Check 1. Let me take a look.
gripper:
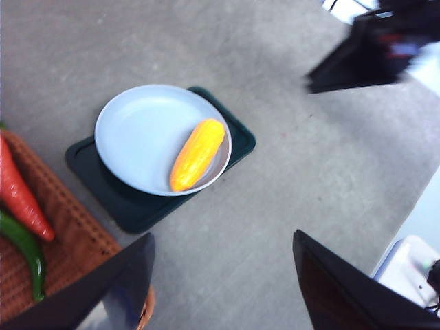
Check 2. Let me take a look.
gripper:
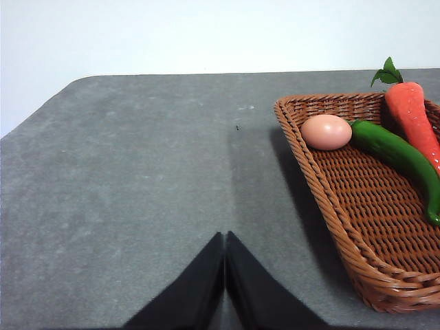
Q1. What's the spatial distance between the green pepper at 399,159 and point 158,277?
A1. about 27.5 centimeters

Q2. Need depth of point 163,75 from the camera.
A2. about 72.0 centimeters

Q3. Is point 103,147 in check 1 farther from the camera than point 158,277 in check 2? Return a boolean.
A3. true

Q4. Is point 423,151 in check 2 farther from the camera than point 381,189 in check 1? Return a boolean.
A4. false

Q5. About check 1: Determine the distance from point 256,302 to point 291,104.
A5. about 38.8 centimeters

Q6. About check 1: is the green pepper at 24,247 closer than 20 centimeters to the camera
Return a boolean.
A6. false

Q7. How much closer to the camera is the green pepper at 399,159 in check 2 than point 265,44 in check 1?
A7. 37.8 centimeters

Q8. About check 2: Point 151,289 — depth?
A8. about 24.5 centimeters

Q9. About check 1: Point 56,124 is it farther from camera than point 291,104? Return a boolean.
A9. false

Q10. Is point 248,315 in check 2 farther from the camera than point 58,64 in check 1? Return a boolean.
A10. false

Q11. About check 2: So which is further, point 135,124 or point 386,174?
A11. point 135,124

